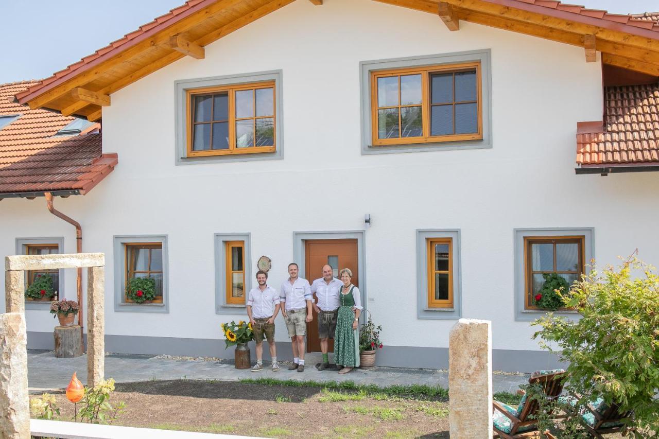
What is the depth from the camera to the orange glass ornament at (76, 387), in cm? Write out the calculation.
Edges: (75, 372), (74, 403)
Real size across the line of sight ~ 29.5 cm
Size in pixels = sqrt((75 - 74)**2 + (403 - 372)**2) = 31 px
Focal length ~ 700 px
Distance = focal length * real size / size in pixels = 700 * 29.5 / 31 = 666.1 cm
